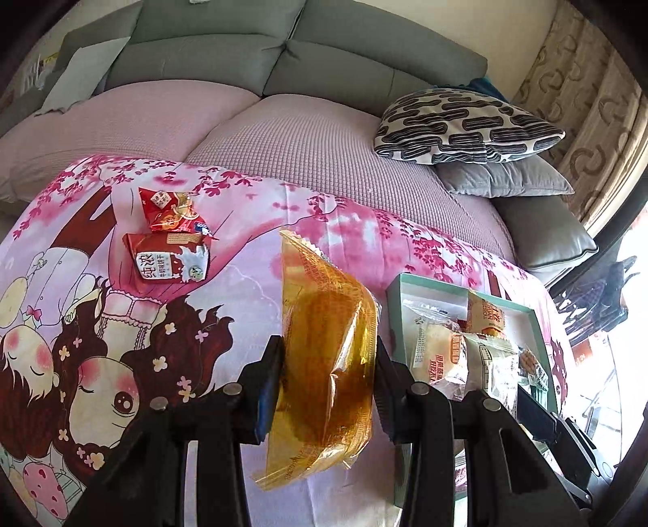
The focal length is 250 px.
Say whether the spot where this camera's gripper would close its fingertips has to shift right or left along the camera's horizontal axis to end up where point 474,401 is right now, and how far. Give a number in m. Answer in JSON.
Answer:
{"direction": "right", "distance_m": 0.054}

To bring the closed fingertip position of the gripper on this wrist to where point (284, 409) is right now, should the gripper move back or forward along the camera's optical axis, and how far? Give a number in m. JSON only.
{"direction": "back", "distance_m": 0.037}

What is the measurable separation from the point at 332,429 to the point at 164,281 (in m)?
0.189

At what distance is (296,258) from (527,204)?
662 millimetres

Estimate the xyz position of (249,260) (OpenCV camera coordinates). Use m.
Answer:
(-0.072, -0.018, 0.238)

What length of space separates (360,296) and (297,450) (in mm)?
70

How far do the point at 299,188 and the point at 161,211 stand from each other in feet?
0.618

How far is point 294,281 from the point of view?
104 mm

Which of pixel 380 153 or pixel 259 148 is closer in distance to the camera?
pixel 259 148

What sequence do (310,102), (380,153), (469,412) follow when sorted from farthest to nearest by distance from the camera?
(310,102) → (380,153) → (469,412)

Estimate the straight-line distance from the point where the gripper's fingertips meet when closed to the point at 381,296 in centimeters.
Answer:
14.6

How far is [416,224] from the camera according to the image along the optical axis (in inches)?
14.00

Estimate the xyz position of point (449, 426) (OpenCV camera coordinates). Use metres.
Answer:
(0.037, 0.043, 0.057)

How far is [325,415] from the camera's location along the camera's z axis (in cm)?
8.6

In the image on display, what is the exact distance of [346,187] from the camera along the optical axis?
376 millimetres

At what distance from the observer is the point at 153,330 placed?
16.8cm

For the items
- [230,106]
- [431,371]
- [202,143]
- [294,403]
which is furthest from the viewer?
[230,106]

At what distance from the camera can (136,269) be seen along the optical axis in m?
0.167

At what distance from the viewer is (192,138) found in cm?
38.9

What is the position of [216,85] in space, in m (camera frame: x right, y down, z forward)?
(-0.345, -0.625, 0.567)

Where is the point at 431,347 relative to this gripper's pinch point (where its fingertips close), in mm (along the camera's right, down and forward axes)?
(90, 21, 57)

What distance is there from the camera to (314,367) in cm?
8.9

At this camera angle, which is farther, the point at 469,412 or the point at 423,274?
the point at 423,274

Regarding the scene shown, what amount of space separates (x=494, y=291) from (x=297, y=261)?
0.364m

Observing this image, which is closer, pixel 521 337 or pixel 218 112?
pixel 521 337

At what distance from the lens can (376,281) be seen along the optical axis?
0.886 feet

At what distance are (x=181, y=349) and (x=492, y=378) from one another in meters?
0.220
